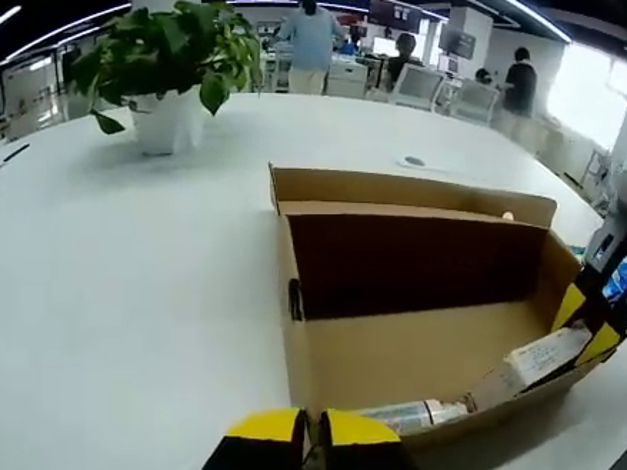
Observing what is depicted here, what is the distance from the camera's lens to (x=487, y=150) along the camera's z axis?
0.79m

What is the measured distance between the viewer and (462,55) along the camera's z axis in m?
2.85

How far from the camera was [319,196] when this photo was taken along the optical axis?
364mm

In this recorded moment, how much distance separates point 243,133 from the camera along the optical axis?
2.001ft

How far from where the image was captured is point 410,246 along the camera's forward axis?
244 mm

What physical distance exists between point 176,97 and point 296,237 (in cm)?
38.7

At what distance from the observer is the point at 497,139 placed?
0.97 metres

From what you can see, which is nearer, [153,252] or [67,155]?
[153,252]

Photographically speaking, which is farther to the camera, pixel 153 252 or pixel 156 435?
pixel 153 252

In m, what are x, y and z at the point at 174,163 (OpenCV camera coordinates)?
(-0.240, -0.130, 0.478)

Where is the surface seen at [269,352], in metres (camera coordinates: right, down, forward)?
(-0.035, 0.092, 0.223)

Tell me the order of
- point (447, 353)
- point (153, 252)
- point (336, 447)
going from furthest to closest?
point (153, 252)
point (447, 353)
point (336, 447)

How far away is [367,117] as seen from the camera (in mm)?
816

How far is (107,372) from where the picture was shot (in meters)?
0.18

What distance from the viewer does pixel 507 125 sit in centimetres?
274.0

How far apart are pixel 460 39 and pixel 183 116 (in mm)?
3680

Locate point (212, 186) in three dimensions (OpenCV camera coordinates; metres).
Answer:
(-0.147, -0.073, 0.420)

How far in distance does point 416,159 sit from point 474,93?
9.244 feet

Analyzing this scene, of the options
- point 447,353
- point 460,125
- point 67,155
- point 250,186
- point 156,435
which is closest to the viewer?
point 156,435

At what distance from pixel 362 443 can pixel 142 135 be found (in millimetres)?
583

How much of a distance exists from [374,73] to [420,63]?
906 mm

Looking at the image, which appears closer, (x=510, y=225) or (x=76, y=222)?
(x=510, y=225)

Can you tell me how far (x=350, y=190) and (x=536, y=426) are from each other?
0.33 meters
